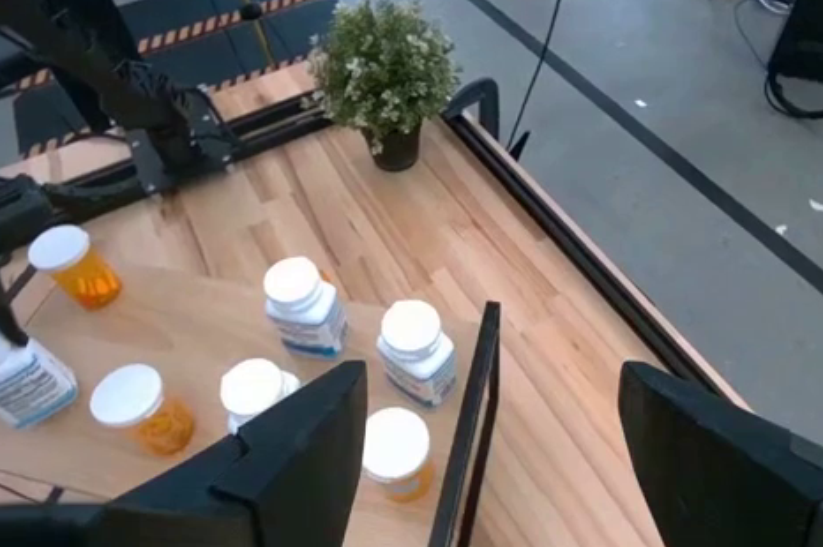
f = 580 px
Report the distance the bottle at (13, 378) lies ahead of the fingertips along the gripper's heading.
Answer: roughly 250 mm
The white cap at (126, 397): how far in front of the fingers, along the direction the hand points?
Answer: roughly 229 mm
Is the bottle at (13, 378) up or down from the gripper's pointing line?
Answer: down
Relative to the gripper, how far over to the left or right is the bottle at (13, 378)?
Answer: left by 312 mm
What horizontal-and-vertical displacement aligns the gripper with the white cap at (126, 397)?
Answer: left by 222 mm; down by 147 mm
